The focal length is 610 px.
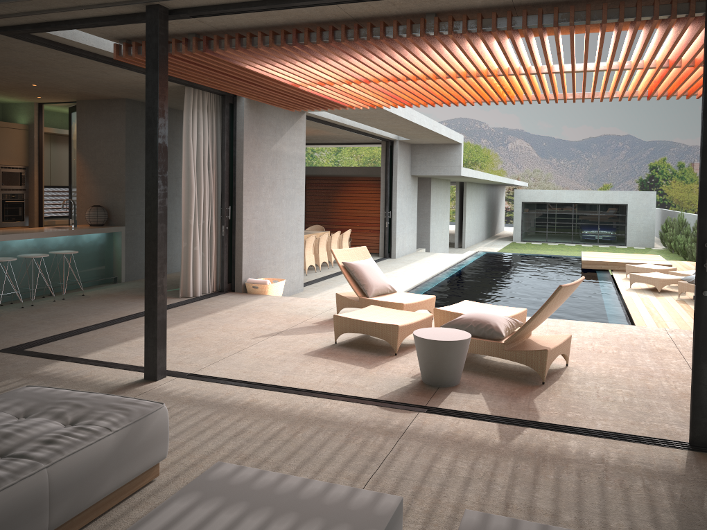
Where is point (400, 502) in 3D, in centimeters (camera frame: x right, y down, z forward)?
(20, 98, 263)

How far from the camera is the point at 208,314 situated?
760 centimetres

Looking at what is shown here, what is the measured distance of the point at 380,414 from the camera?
4.30 meters

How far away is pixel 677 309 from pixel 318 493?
9.26 metres

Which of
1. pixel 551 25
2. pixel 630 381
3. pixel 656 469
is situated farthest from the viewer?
pixel 630 381

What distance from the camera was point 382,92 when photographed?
7426 millimetres

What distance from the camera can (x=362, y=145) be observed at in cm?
1862

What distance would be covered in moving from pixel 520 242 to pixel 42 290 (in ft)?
89.4

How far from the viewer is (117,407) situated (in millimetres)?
3192

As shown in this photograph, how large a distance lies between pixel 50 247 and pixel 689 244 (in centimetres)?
2167

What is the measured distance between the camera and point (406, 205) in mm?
17740

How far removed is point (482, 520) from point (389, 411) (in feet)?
6.19

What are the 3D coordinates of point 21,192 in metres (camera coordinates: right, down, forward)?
(-5.64, -1.24, 10.35)

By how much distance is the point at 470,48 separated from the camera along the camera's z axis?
5.41 metres

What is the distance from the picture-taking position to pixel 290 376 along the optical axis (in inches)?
204

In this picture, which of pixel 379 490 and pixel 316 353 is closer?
pixel 379 490

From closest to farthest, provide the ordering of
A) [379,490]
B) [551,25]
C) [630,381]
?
[379,490], [551,25], [630,381]

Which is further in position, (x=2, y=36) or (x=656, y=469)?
(x=2, y=36)

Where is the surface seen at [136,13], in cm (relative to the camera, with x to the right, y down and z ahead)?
(-177, -204, 483)

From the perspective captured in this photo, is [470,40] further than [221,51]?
No

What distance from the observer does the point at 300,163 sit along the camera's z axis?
10.8 meters

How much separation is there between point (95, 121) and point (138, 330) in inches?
187

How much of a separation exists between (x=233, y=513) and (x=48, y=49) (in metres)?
5.60
